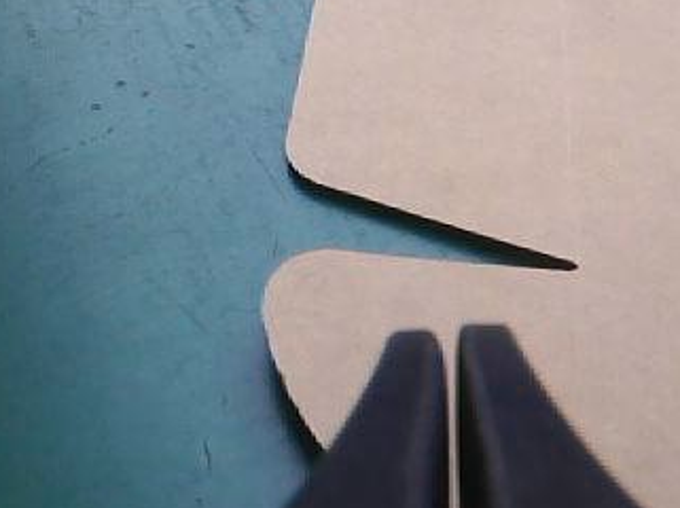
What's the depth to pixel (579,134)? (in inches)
14.2 inches
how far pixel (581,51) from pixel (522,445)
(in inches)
12.6 inches
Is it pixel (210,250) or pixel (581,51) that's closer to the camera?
pixel (210,250)
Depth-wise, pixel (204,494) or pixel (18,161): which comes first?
pixel (204,494)
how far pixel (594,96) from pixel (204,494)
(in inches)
7.6 inches
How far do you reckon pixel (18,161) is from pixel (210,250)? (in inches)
2.9 inches
